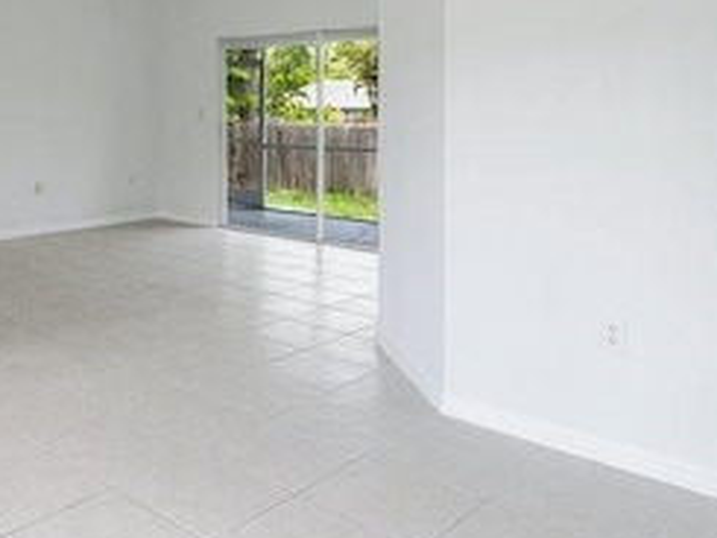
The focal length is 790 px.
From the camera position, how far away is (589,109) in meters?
3.33

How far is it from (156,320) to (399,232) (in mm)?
1605

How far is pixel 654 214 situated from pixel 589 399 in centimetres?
75

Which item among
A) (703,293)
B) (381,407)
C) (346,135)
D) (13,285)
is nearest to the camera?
(703,293)

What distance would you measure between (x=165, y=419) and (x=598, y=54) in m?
2.25

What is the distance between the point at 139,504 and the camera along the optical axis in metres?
2.74

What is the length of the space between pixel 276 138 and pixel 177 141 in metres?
1.12

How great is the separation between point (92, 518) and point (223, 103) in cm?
615

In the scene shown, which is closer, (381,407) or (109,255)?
(381,407)

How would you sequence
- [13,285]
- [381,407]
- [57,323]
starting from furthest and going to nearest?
[13,285] > [57,323] > [381,407]

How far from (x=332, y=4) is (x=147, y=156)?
9.09 ft

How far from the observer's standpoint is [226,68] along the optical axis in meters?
8.18

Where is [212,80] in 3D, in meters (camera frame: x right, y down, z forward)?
(-1.52, -1.98, 8.14)

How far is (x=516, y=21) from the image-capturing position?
339cm

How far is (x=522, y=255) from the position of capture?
3.56 meters

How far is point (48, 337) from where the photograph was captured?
4.37 metres

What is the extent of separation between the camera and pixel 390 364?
4440 millimetres

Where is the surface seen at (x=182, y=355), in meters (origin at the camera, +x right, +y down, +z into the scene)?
(-0.95, 0.46, 4.28)

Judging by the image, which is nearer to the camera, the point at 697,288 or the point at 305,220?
the point at 697,288

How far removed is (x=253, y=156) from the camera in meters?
8.50

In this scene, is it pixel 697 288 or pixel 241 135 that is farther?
pixel 241 135

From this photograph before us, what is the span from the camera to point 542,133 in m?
3.43

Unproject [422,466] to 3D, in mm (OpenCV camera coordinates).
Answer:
(184, 706, 3309)
